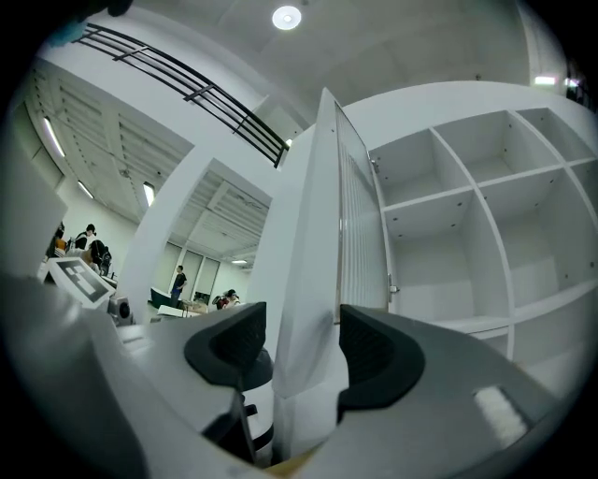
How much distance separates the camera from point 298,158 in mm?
1568

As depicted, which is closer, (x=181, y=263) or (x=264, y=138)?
(x=264, y=138)

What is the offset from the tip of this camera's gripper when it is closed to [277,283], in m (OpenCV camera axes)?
(-0.142, 0.267, 0.818)

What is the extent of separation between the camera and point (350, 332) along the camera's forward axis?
75 mm

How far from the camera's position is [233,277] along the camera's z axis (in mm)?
5930

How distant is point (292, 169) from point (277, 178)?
0.825 feet

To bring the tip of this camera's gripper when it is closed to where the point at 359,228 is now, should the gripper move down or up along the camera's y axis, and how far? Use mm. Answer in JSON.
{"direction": "up", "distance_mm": 63}

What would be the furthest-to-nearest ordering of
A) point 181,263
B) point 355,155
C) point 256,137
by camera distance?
point 181,263
point 256,137
point 355,155

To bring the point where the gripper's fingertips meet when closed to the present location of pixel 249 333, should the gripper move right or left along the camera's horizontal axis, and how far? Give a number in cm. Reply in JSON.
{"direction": "left", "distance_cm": 2.3}

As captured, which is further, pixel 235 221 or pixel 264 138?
pixel 235 221

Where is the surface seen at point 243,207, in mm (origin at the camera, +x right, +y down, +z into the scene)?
(-923, -482, 2191)

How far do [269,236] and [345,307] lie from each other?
1.229 meters

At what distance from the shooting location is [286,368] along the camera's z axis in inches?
2.74

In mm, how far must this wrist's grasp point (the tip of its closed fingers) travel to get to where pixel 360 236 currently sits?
108

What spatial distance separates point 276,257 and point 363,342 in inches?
40.64

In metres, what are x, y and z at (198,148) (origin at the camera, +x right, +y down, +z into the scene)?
(-0.930, -0.812, 1.006)

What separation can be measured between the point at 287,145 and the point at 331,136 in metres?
2.481

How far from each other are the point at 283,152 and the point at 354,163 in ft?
7.564

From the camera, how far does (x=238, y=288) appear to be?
19.300ft

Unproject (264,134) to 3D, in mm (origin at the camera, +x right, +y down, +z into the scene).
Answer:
(-569, -1663, 1967)

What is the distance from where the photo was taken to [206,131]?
41.60 inches

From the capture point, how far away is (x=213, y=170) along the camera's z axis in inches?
48.94

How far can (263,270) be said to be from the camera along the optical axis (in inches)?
44.28

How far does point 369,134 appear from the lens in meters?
0.878

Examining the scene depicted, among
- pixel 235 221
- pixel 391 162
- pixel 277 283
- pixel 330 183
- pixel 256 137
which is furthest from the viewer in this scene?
pixel 235 221

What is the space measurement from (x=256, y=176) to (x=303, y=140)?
0.901 metres

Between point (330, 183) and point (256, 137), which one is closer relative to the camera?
point (330, 183)
